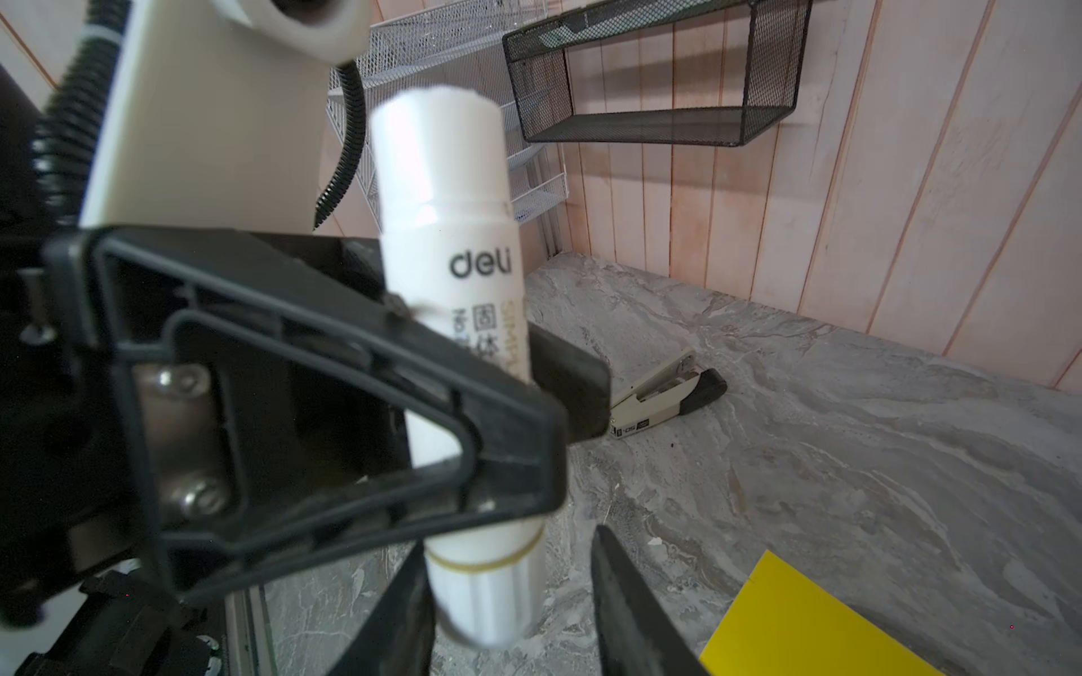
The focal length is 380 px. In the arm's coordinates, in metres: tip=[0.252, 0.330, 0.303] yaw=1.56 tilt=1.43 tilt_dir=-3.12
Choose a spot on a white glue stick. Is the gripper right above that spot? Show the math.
White glue stick: pixel (451, 263)
Going straight down, the gripper lands at: (510, 547)
Offset right in the image ≈ 0.008 m (as if seen from straight overhead; perspective puts the point's pixel left of the landing spot)
Offset up in the image ≈ 0.006 m
Image right, in the arm's axes = (cos(yaw), sin(yaw)) = (cos(1.56), sin(1.56)) = (0.011, 1.000)
Image up, in the arm's axes = (-sin(yaw), cos(yaw)) = (-1.000, 0.011)
Move = offset right × image right + offset up × image up = 0.008 × (0.011, 1.000) + 0.006 × (-1.000, 0.011) = (-0.006, 0.008) m
New position = tip + move = (0.252, 0.330) + (-0.006, 0.008) = (0.246, 0.338) m
Distance to move = √((-0.006)² + 0.008²) = 0.010 m
Lined up (within 0.02 m)? 0.010 < 0.02, so yes
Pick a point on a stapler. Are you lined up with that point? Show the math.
Stapler: pixel (661, 392)
Going straight down, the gripper lands at: (510, 547)
Offset right in the image ≈ 0.119 m
Offset up in the image ≈ 0.282 m
Image right, in the arm's axes = (cos(yaw), sin(yaw)) = (cos(1.56), sin(1.56)) = (0.011, 1.000)
Image up, in the arm's axes = (-sin(yaw), cos(yaw)) = (-1.000, 0.011)
Move = offset right × image right + offset up × image up = 0.119 × (0.011, 1.000) + 0.282 × (-1.000, 0.011) = (-0.281, 0.122) m
New position = tip + move = (0.252, 0.330) + (-0.281, 0.122) = (-0.029, 0.452) m
Distance to move = √((-0.281)² + 0.122²) = 0.306 m
Lined up (within 0.02 m)? 0.306 ≥ 0.02, so no
